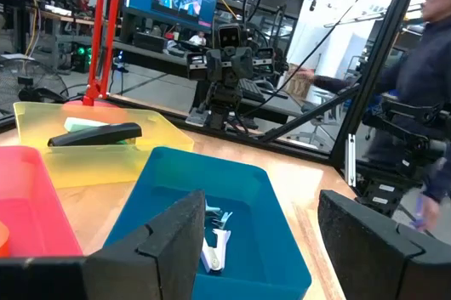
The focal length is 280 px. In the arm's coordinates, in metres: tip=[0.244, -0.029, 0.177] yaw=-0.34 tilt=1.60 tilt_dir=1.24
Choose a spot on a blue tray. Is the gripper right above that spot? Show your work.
Blue tray: pixel (265, 274)
Spot straight below the gripper: below the picture
Offset right in the picture ≈ 0.073 m
Offset up in the picture ≈ 0.168 m
Picture right, in the arm's axes = (cos(yaw), sin(yaw)) = (cos(-0.34), sin(-0.34)) = (0.943, -0.333)
Picture up, in the arm's axes = (-sin(yaw), cos(yaw)) = (0.333, 0.943)
Move = offset right × picture right + offset up × picture up = 0.073 × (0.943, -0.333) + 0.168 × (0.333, 0.943) = (0.125, 0.134) m
Goal = tip + move = (0.244, -0.029) + (0.125, 0.134) = (0.369, 0.105) m
Length of the move = √(0.125² + 0.134²) = 0.183 m
Lined up (within 0.02 m)? 0.183 ≥ 0.02, so no
